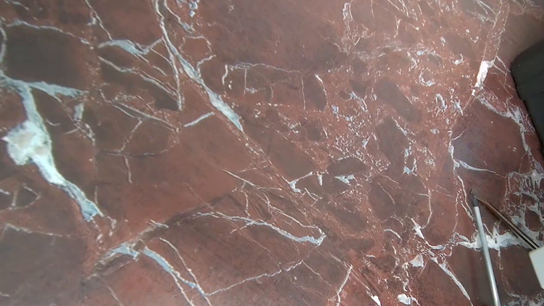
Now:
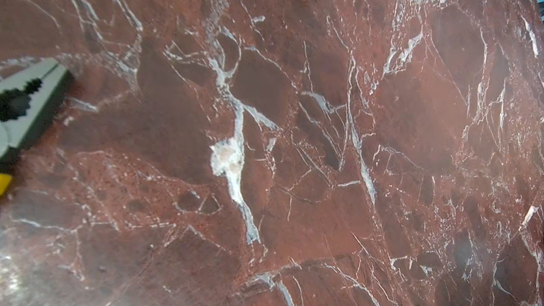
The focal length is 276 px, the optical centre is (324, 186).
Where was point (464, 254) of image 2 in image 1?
[397, 146]
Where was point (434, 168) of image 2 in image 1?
[316, 65]
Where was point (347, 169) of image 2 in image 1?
[190, 104]
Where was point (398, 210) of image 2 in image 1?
[280, 126]
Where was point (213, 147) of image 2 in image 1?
[7, 138]
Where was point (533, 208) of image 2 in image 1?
[487, 62]
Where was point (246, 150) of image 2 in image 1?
[49, 128]
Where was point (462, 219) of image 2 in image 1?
[379, 108]
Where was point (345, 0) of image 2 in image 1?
out of view
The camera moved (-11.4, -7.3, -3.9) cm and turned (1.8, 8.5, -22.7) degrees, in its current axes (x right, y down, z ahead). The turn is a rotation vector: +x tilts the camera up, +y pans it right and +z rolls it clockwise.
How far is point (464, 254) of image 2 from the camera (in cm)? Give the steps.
Same point in image 1: (397, 146)
Lens distortion: small
Without the rotation = (397, 146) rotated by (-1.8, -8.5, 22.7) degrees = (363, 178)
Disparity in x = 363 − 464 = -101 px
Pixels from centre = 363 − 324 = 39 px
Depth = (focal length × move right − pixels from centre × move ahead) ÷ disparity = (276 × (-11.4) − 39 × (-3.9)) ÷ (-101) = (-3146.4 − (-152.1)) ÷ (-101) = -2994.3 ÷ (-101) = 29.6 cm
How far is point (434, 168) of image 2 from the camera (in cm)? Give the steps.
Same point in image 1: (316, 65)
Lens distortion: small, but non-square pixels can throw off triangulation
Depth ≈ 27.3 cm
